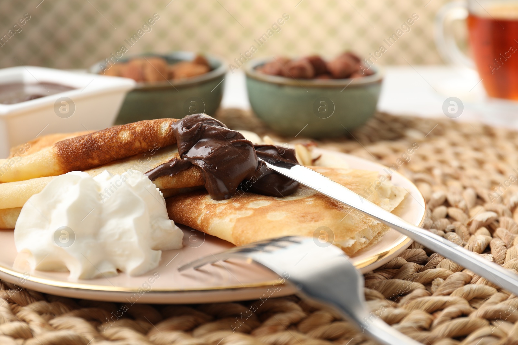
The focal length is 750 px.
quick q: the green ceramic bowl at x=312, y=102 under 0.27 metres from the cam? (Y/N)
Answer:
N
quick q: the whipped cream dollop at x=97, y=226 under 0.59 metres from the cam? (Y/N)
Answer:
Y
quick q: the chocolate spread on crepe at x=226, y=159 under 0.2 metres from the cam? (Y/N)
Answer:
N
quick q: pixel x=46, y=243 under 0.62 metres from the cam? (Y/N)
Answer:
Y
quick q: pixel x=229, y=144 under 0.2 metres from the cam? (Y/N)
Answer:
N
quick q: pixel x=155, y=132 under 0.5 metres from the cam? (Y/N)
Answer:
Y
